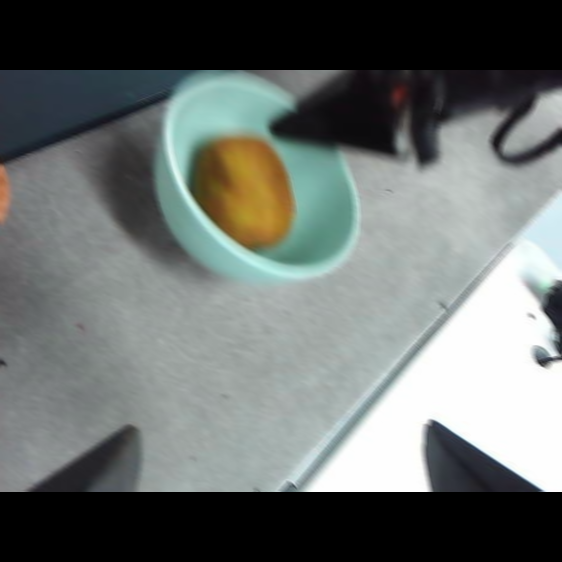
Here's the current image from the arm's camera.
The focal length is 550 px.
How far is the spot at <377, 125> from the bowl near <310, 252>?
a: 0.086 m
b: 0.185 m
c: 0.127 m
a: 0.086 m
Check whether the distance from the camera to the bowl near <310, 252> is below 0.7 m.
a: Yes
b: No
a: Yes
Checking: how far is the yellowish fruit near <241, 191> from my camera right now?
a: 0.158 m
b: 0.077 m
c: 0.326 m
c: 0.326 m
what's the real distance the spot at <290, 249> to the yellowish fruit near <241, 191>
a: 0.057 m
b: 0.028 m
a: 0.057 m
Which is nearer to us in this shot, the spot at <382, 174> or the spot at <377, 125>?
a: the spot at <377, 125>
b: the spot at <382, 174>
a: the spot at <377, 125>
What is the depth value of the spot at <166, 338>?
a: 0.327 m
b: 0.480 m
a: 0.327 m
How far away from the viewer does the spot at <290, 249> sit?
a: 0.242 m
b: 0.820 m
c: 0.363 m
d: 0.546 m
c: 0.363 m
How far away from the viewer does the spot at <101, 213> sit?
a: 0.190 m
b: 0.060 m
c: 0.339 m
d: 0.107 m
c: 0.339 m
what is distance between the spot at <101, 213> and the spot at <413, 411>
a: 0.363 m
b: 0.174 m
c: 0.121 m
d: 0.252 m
d: 0.252 m
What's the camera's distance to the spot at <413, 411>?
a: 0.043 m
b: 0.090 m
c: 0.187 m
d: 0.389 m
d: 0.389 m
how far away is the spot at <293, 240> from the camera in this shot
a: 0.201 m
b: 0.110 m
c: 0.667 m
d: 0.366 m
d: 0.366 m
